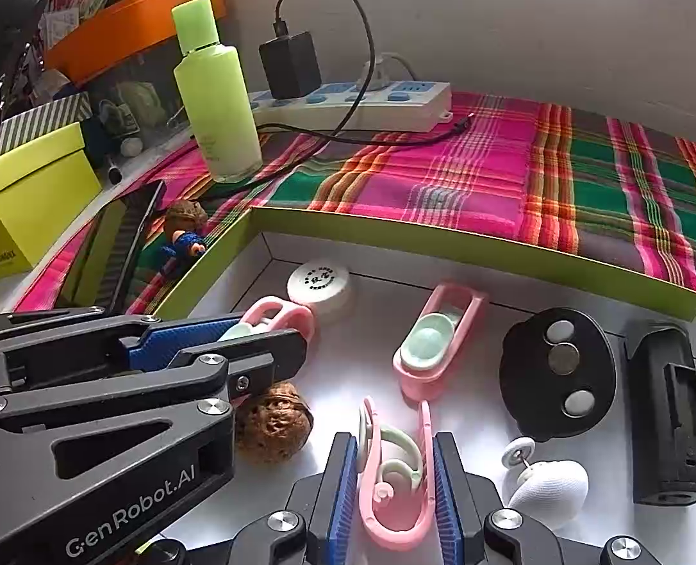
Tell me how far it is between the point at 263,287 and the point at 500,111. Use inches.
10.9 inches
Let me know the depth of the point at 196,535. Use inches.
4.4 inches
camera distance: the point at 265,445 less than the point at 154,87? Answer yes or no.
yes
What is the true 3D distance from the point at 265,445 to the point at 196,535 in inches?
1.9 inches
nearer the camera? the point at 500,111 or the point at 311,525
the point at 311,525
Figure out whether the point at 365,97 or the point at 263,287 is nearer the camera.
the point at 263,287
